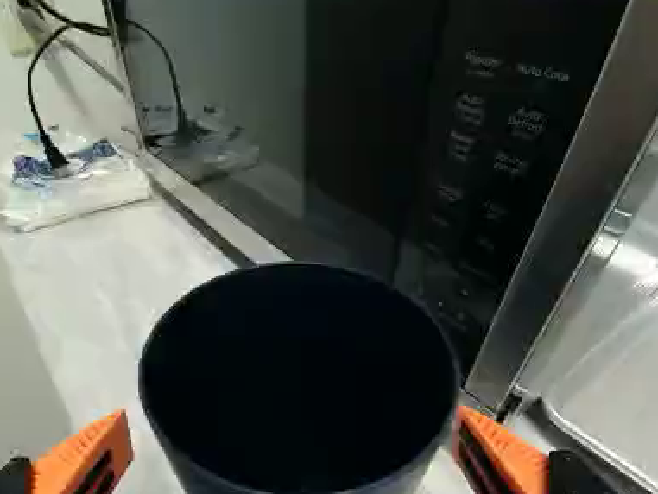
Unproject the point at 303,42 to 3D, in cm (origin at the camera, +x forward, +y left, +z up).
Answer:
(25.0, 1.5, 10.9)

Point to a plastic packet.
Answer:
[73, 189]

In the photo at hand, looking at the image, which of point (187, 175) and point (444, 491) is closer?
point (444, 491)

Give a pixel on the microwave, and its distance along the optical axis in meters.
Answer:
(323, 83), 0.249 meters

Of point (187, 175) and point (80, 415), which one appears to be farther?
point (187, 175)

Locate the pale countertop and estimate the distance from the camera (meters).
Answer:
(92,292), 0.390 meters

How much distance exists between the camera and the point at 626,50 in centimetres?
14.4

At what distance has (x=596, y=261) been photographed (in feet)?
0.576

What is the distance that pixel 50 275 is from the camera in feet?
1.348

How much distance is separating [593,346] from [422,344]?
248 mm

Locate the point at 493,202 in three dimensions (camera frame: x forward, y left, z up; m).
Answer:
(0.190, -0.069, 0.017)

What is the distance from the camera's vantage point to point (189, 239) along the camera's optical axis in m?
0.481

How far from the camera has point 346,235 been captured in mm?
275

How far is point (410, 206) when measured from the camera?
0.226 m

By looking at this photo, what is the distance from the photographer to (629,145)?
148mm

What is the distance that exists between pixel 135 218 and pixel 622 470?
53.1 centimetres

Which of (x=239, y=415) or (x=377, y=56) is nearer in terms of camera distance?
(x=239, y=415)

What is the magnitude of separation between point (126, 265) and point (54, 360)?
0.139m

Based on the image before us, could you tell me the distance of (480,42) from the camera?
0.176 metres

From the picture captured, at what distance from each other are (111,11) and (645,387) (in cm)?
59.9
